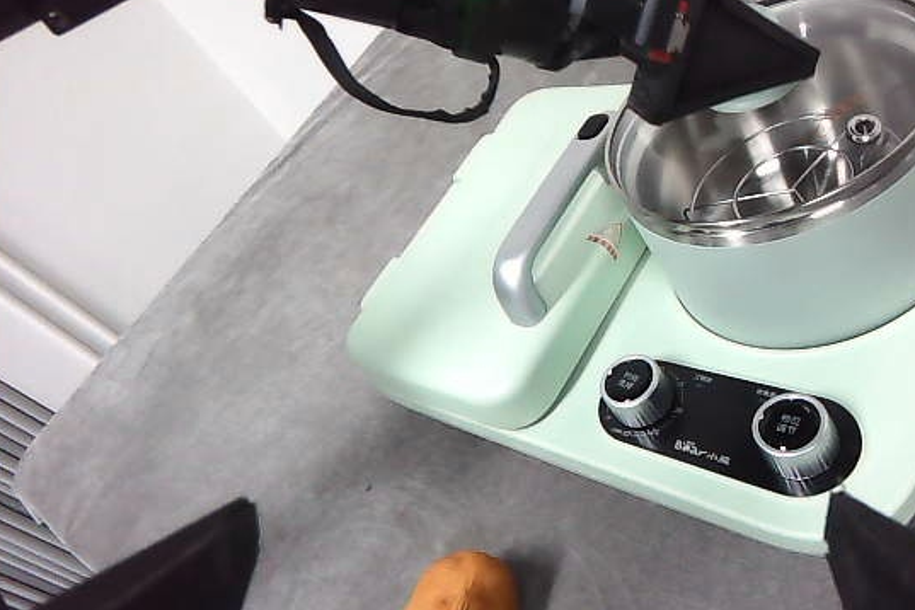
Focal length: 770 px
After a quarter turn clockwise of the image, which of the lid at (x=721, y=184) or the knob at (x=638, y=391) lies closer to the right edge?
the lid
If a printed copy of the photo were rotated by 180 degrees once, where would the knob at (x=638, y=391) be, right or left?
left
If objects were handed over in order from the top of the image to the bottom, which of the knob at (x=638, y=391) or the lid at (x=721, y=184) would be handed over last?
the knob
